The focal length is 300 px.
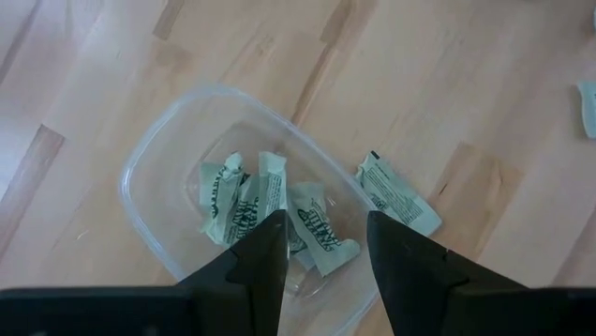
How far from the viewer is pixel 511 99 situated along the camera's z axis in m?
0.184

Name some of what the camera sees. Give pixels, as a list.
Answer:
- clear plastic tub (148, 173)

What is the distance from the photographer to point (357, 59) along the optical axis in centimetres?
19.6

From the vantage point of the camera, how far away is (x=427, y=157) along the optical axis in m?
0.189

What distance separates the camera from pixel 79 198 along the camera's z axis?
21.4 centimetres

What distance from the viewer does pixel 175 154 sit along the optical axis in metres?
0.207

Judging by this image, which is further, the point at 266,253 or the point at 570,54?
the point at 570,54

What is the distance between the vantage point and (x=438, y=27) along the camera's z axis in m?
0.191

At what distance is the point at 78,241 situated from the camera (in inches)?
8.40

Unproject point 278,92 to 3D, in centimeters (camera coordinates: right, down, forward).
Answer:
(-1.3, -5.0, 20.1)

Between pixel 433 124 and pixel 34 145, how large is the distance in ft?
0.913

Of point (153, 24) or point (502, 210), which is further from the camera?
point (153, 24)

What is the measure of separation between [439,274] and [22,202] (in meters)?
0.278

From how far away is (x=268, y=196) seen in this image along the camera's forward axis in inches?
7.08

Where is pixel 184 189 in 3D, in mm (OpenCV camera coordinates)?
(-77, 14, 205)

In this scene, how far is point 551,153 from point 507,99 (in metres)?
0.041

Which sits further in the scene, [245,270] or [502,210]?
[502,210]

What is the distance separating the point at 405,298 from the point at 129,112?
212 mm
